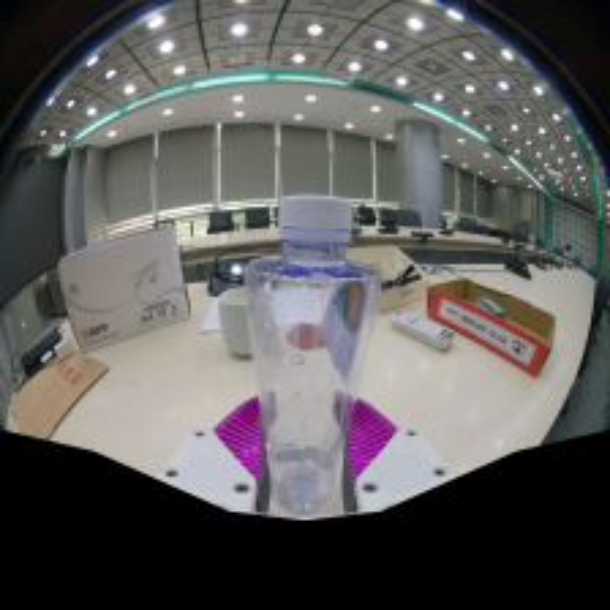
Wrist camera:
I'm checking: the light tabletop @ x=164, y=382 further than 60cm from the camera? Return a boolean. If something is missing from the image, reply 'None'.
False
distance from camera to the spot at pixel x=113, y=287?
It's 37.6cm away.
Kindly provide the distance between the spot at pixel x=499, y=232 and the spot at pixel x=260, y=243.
About 1043.8cm.
